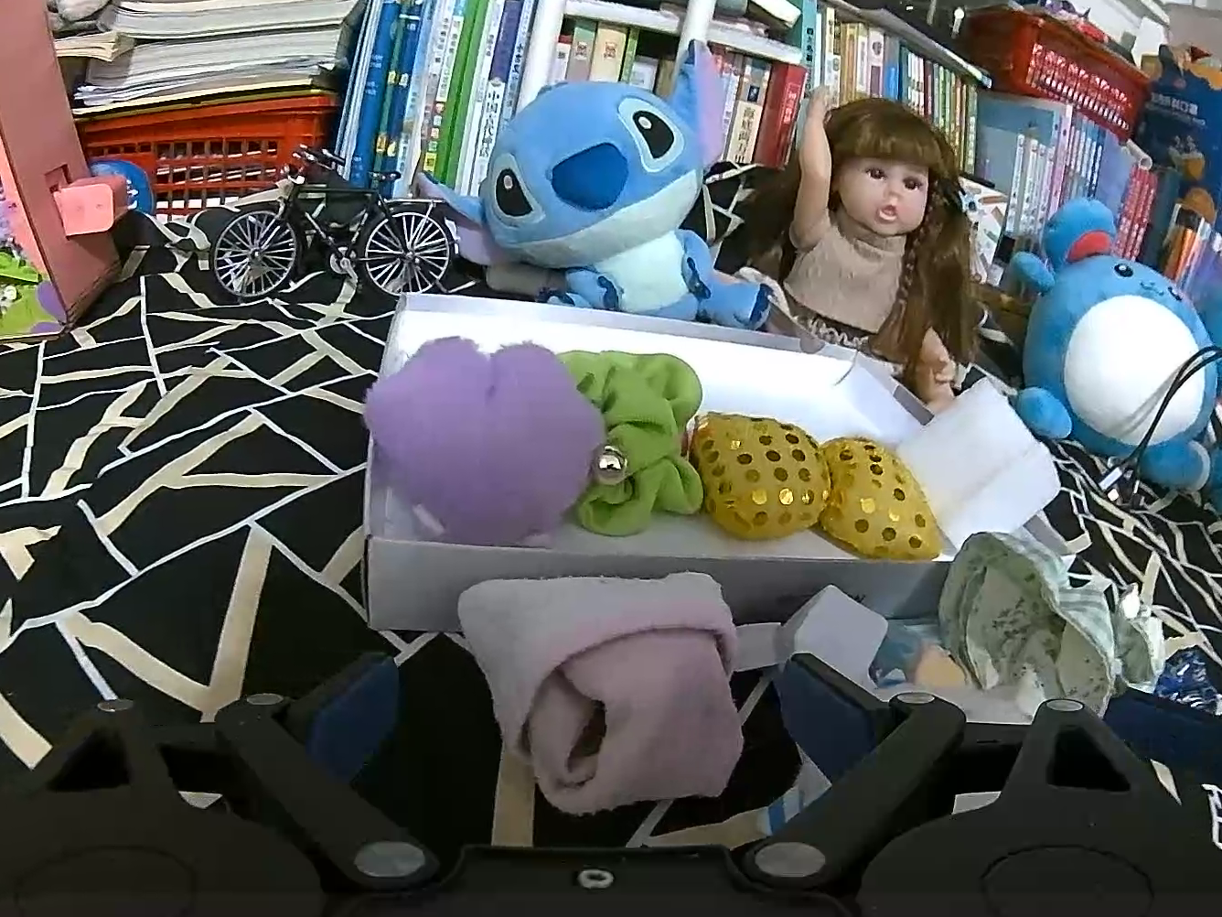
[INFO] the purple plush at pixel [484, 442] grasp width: 73 mm
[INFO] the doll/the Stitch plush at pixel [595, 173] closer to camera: The Stitch plush
